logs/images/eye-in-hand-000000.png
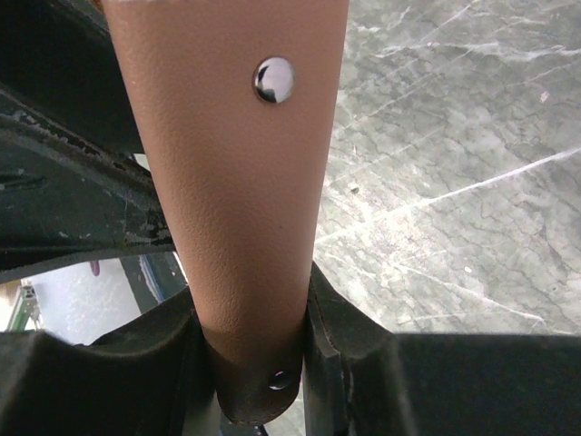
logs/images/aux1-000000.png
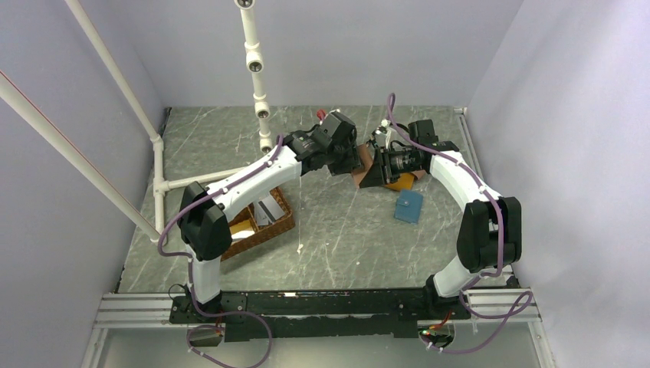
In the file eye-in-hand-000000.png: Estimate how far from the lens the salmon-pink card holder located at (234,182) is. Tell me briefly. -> Maybe 61 millimetres.
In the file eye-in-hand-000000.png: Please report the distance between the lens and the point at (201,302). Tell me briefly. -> 81 millimetres.
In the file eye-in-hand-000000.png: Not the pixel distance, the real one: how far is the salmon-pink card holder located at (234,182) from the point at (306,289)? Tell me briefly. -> Approximately 39 millimetres.
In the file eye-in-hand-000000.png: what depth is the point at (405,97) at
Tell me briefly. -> Looks like 272 millimetres.
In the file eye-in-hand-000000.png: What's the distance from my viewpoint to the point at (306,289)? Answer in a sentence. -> The point at (306,289) sits about 91 millimetres away.
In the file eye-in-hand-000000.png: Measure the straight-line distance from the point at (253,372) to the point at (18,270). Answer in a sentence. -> My estimate is 60 millimetres.
